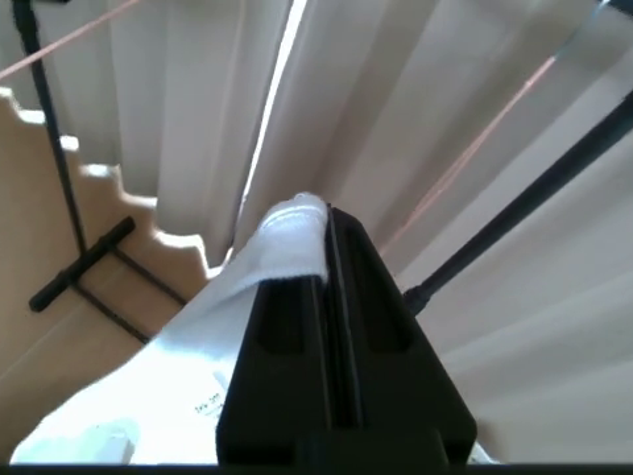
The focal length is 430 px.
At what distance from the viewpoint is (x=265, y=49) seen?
75.6 cm

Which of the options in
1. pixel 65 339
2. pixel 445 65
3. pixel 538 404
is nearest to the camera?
pixel 445 65

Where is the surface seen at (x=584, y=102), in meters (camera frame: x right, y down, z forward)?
(0.318, -0.161, 0.533)

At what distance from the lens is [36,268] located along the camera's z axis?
4.110 feet

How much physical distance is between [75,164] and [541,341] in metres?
1.51

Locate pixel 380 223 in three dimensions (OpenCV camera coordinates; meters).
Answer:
(0.138, -0.030, 0.950)

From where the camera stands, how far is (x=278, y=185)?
99.6 centimetres

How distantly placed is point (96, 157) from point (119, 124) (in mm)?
315

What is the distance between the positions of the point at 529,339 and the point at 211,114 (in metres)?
0.83

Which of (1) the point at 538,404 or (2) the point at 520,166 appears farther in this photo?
(1) the point at 538,404

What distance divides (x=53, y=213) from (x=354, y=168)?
1.09 meters

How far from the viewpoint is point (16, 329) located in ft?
3.77

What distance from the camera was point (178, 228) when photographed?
4.600 feet

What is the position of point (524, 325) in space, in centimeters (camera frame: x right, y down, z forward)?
(40.4, 17.1, 86.7)

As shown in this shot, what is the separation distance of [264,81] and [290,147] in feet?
0.49

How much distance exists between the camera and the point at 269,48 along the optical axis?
29.40 inches

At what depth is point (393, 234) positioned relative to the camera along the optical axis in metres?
0.92

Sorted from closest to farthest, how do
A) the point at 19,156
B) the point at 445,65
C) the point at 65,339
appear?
the point at 445,65, the point at 65,339, the point at 19,156

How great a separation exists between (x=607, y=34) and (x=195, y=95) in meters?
0.74

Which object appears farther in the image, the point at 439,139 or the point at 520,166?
the point at 439,139

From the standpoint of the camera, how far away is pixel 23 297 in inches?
47.06

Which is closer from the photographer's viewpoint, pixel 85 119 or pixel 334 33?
pixel 334 33

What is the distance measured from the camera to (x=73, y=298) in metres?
1.24
